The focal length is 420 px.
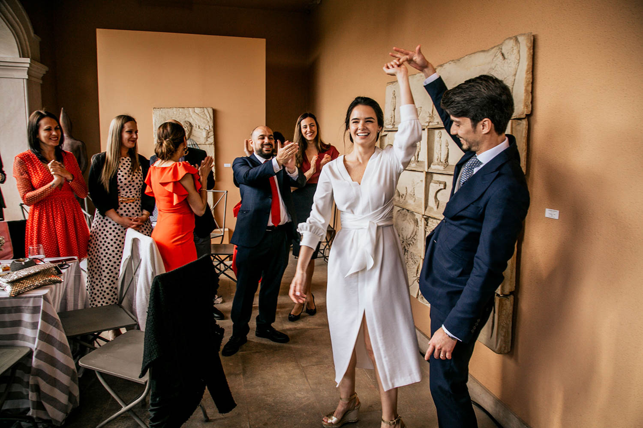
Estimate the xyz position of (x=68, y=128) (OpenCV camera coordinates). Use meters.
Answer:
(-3.82, -1.29, 6.31)

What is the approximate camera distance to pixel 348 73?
533 centimetres

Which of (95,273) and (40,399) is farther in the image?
(95,273)

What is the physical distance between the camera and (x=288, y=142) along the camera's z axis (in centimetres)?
288

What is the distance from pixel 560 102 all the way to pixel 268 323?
255 centimetres

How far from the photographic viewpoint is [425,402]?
102 inches

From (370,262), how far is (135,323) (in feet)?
5.12

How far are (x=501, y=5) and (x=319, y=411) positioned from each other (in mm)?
2505

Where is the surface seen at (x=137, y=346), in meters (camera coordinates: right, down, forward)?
(-1.00, 0.72, 2.27)

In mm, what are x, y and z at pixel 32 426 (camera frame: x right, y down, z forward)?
(-1538, 1131, 2225)

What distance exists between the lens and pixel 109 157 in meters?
3.13

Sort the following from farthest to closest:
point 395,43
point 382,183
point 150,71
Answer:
point 150,71
point 395,43
point 382,183

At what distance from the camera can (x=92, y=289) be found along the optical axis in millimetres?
3143

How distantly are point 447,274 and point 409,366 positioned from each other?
23.3 inches

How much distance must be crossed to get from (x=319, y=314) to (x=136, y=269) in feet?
6.19

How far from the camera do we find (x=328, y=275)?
7.08ft

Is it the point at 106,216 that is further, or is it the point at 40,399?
the point at 106,216

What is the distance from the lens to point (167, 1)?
729cm

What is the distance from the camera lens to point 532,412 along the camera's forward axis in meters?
2.11

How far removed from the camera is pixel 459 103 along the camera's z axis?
1.63m

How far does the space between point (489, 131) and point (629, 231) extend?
0.65 m

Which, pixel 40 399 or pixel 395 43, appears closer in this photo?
pixel 40 399

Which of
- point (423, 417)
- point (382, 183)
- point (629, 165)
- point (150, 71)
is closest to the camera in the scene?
point (629, 165)
